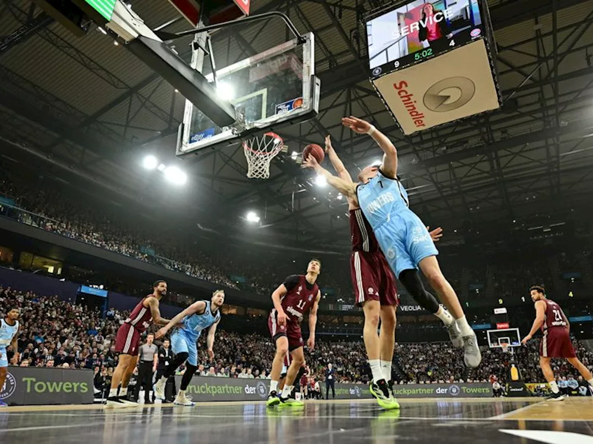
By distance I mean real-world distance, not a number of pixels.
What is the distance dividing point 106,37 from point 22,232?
9.68 metres

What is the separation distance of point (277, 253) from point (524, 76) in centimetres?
2049

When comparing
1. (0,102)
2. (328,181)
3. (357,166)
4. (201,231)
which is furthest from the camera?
(201,231)

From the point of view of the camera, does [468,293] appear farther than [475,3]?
Yes

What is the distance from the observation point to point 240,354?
23426 mm

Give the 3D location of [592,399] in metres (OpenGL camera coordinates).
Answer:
(4.84, -2.92, -6.81)

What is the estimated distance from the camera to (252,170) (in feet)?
34.0

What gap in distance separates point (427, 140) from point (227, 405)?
1278cm

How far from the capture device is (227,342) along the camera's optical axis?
936 inches

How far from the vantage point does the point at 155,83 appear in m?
14.5

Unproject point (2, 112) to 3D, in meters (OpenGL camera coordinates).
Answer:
(-11.11, 4.17, -16.94)

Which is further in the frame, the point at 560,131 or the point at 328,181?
the point at 560,131

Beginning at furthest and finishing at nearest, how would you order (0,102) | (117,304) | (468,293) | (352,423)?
(468,293) > (117,304) > (0,102) > (352,423)

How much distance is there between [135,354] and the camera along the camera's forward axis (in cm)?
673

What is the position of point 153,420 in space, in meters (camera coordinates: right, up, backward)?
(-0.96, -1.34, -2.95)

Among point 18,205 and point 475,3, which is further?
point 18,205

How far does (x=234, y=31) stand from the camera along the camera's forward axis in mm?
12054

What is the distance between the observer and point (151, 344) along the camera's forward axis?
345 inches

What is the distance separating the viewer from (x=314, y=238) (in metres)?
30.0

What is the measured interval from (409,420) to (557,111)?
15.7 m

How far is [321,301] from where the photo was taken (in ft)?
105

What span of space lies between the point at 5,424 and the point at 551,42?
15370 millimetres

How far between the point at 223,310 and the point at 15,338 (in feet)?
71.1
